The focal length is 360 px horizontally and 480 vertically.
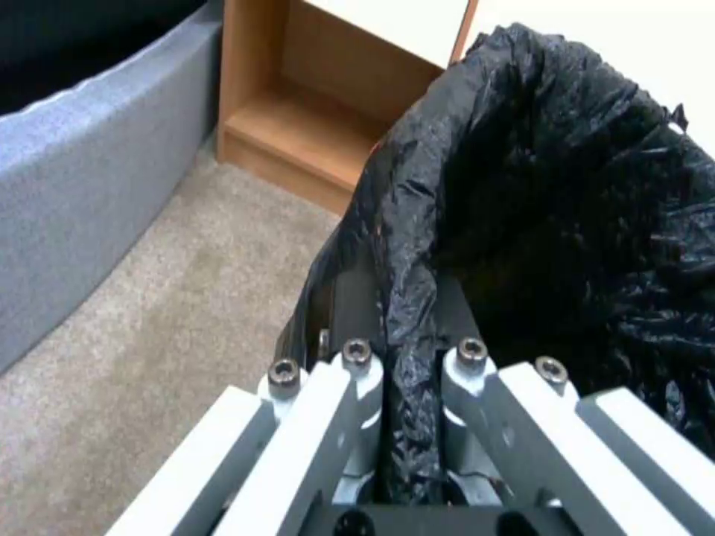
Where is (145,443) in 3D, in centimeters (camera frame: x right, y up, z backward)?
(-22.8, -14.4, -39.2)

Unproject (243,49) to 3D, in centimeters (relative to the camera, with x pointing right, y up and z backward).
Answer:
(-21.5, 30.8, -69.3)

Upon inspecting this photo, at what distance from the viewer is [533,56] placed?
15.6cm

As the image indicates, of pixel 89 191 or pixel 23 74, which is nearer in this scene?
pixel 23 74

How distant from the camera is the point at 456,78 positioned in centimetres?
14.2

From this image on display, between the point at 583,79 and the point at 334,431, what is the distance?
0.549ft

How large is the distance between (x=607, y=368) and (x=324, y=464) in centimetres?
21.0

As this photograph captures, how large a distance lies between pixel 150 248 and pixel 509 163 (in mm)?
540

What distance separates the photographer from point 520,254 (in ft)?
0.71

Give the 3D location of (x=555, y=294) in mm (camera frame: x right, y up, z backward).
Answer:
(121, -13, -223)

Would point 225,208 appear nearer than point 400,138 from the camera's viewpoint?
No

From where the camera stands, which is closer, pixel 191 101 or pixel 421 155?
pixel 421 155

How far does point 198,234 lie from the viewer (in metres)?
0.60

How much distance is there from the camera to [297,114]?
2.686 ft

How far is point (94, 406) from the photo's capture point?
398mm

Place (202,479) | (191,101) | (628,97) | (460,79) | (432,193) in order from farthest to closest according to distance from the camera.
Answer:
1. (191,101)
2. (628,97)
3. (460,79)
4. (432,193)
5. (202,479)

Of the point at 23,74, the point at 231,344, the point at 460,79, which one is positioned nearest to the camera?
the point at 460,79

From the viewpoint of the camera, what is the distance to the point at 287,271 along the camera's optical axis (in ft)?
2.01

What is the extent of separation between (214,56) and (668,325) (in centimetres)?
71.9

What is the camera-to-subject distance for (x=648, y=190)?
0.19m

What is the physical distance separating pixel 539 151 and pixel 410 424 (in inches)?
5.55

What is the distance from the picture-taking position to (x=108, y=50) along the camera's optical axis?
1.537 ft

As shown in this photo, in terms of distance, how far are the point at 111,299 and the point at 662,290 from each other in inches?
22.43
